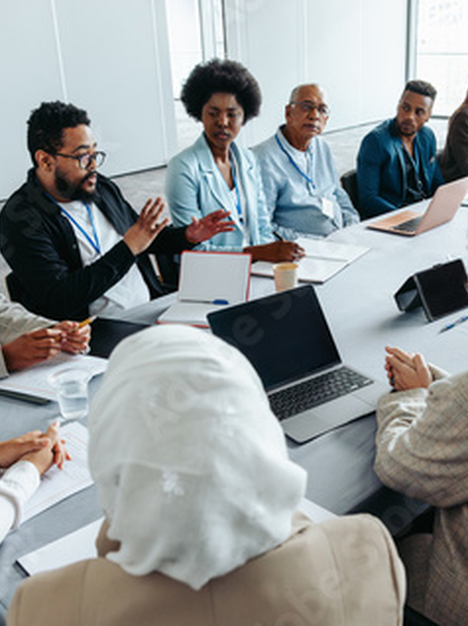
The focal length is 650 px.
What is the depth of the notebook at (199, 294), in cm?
207.8
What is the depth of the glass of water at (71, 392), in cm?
154.2
